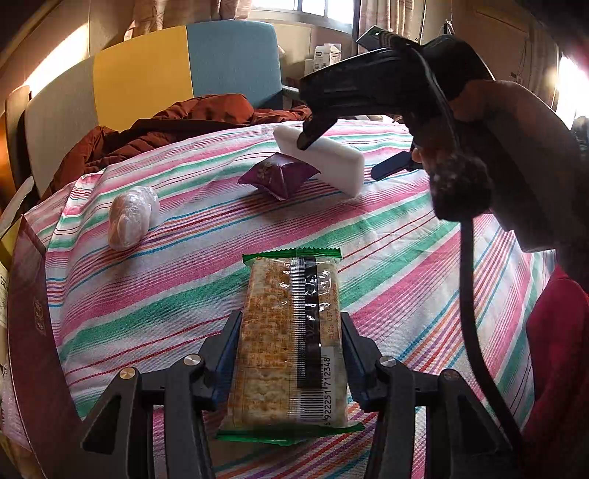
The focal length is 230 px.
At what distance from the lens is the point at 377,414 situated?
8.6cm

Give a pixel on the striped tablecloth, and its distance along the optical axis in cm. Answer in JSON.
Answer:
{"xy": [405, 294], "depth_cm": 13.9}

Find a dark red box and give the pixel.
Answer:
(32, 331)

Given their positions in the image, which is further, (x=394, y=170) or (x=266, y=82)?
(x=266, y=82)

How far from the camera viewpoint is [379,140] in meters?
0.345

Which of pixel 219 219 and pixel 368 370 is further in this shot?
pixel 219 219

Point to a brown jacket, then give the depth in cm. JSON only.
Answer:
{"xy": [183, 121], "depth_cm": 35.4}

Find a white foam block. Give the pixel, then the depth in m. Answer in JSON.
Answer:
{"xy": [330, 154], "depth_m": 0.179}

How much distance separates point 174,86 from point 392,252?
877 mm

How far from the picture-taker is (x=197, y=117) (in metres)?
0.379

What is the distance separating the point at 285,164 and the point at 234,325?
145 millimetres

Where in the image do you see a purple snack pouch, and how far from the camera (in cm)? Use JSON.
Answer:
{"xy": [280, 177], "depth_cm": 18.5}

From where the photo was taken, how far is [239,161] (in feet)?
0.802

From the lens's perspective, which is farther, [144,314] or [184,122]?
[184,122]

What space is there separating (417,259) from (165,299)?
0.186 meters

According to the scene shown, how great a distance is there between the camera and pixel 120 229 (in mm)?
128

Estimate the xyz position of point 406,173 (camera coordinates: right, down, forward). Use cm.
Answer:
(16.4, -11.6, 27.0)

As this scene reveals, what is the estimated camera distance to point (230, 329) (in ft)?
0.320

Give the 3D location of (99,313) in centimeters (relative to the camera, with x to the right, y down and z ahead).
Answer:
(-12.7, 3.8, 10.8)

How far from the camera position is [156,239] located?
0.155 meters

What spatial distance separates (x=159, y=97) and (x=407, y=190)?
2.757ft

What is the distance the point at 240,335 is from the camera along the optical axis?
9.8cm
